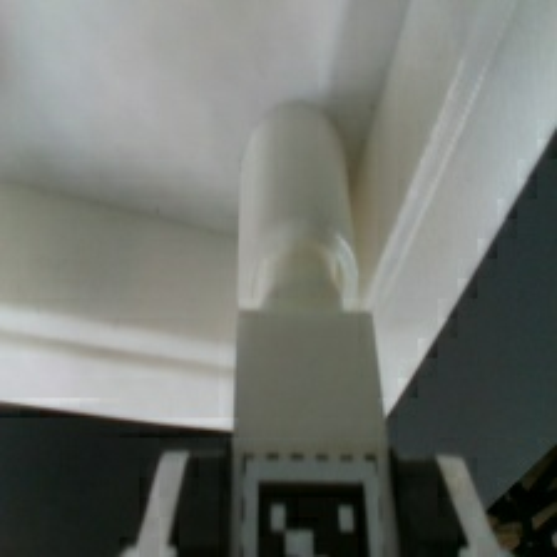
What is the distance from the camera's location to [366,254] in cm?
11.5

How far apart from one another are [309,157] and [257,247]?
0.068 ft

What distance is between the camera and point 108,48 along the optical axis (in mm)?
105

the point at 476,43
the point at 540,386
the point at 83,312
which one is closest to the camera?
the point at 476,43

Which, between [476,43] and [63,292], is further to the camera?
[63,292]

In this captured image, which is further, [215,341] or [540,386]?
[540,386]

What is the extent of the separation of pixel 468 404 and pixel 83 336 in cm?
18.0

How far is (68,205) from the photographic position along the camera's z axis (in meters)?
0.125

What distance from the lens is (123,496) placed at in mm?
240

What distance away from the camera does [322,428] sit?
0.073 metres

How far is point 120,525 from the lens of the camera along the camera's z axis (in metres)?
0.262

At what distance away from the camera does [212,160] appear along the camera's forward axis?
0.405 ft

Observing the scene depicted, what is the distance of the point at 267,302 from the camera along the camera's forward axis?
9.5 centimetres

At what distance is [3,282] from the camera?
11.0cm

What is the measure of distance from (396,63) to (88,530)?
258 mm

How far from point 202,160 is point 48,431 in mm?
136

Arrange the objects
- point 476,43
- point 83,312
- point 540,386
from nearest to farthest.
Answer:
point 476,43
point 83,312
point 540,386

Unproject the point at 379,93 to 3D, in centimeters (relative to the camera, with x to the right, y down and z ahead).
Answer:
(2.8, -3.0, 11.5)

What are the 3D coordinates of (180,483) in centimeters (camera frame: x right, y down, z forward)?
(-2.0, 2.3, 7.6)

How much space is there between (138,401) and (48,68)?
0.210 ft

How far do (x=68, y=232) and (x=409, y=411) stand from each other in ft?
0.536

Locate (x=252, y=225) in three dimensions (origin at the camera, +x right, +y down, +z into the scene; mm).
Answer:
(-8, -8, 107)
